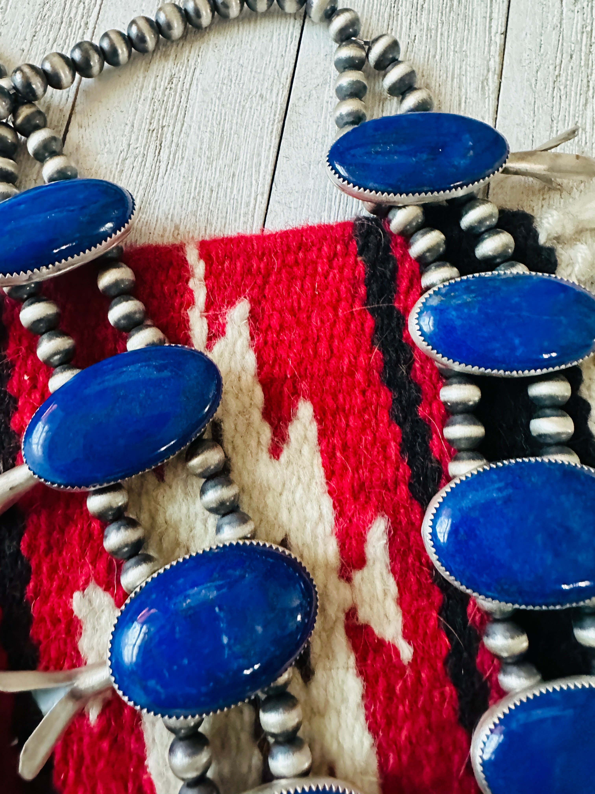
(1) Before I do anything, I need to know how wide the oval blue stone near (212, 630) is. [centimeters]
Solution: About 2.6 centimeters
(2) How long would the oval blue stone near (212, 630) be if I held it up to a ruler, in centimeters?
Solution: About 3.7 centimeters
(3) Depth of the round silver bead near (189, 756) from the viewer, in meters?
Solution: About 0.168 meters
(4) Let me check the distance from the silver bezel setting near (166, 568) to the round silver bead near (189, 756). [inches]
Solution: About 1.3 inches
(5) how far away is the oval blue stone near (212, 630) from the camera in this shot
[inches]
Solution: About 6.5 inches
